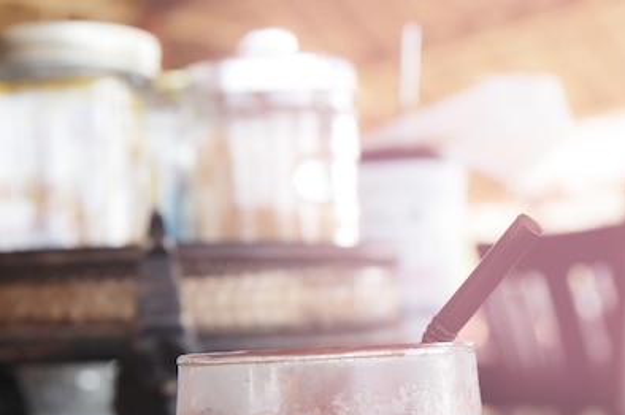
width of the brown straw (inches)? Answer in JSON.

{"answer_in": 0.3}

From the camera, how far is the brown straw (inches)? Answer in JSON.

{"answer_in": 20.8}

